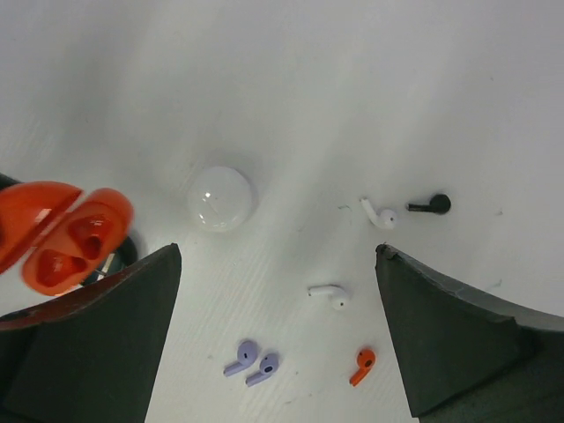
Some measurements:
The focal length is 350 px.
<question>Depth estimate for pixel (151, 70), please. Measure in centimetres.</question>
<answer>Estimated at 26.8 centimetres.</answer>
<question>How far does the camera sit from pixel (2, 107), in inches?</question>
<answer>Its depth is about 10.5 inches.</answer>
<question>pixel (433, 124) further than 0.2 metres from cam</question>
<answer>yes</answer>
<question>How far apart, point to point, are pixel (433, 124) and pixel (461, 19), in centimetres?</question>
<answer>Just about 8.6 centimetres.</answer>
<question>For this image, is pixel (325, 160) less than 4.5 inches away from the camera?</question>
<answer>no</answer>
